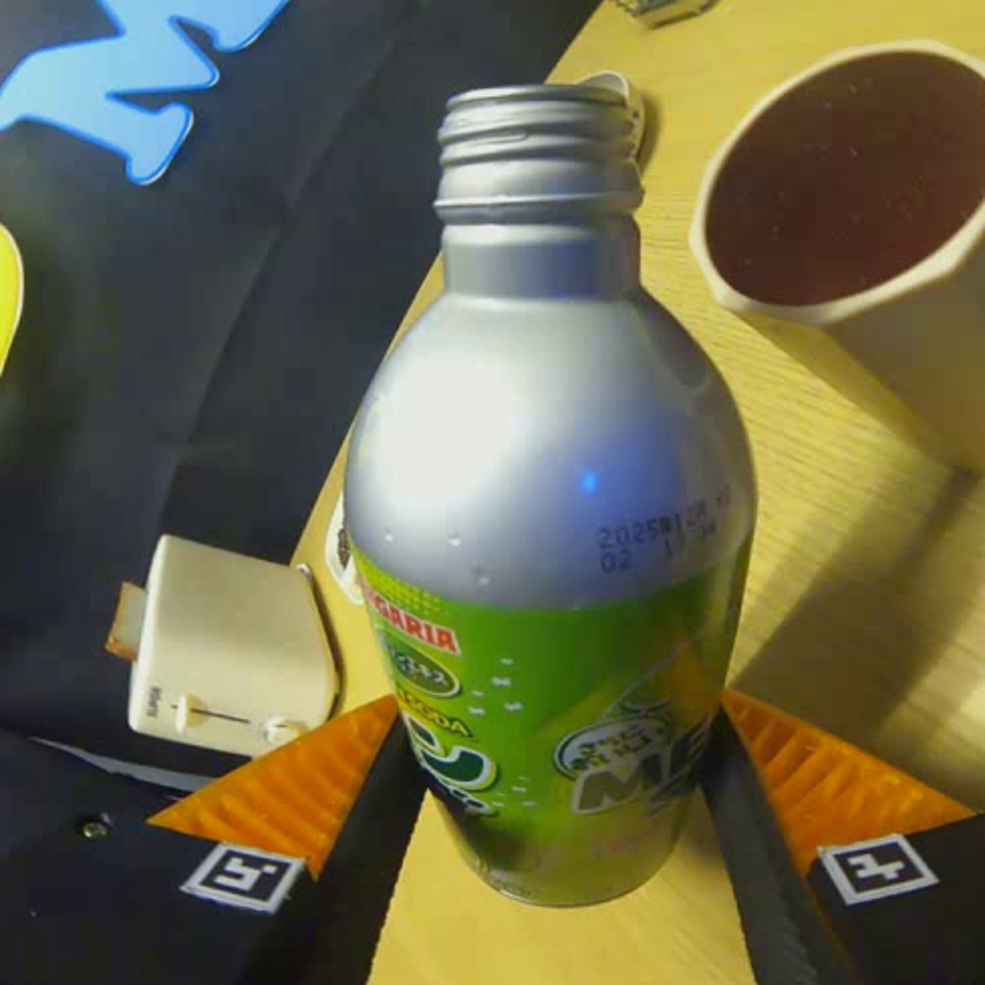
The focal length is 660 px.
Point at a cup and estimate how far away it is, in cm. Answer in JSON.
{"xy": [957, 363], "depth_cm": 11.4}
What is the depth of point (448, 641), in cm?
8.8
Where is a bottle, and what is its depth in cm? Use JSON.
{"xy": [546, 464], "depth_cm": 8.0}
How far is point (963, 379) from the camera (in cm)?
12.0
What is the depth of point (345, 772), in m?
0.107
